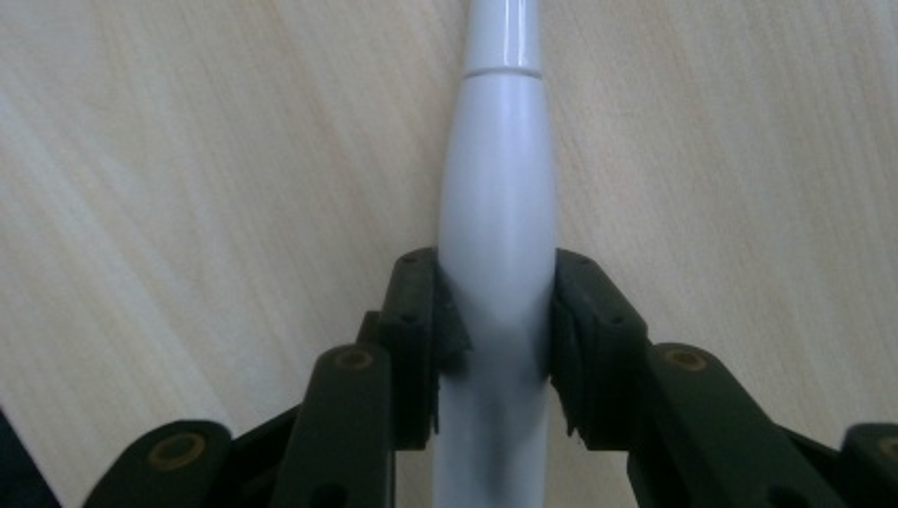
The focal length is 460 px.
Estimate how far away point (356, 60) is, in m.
0.110
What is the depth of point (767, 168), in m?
0.115
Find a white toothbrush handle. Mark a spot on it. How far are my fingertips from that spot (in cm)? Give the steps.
Where the fingertips would meet: pixel (484, 280), depth ≈ 11.2 cm
White toothbrush handle: pixel (498, 263), depth ≈ 8.3 cm
Forward = object depth - fingertip depth = 8.3 - 11.2 = -2.9 cm
Right of the fingertips ≈ 0.0 cm
Down from the fingertips ≈ -0.5 cm
Straight-line distance = √(forward² + right² + down²) = √((-2.9)² + 0.0² + (-0.5)²) = 2.9 cm
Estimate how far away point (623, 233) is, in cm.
11.8
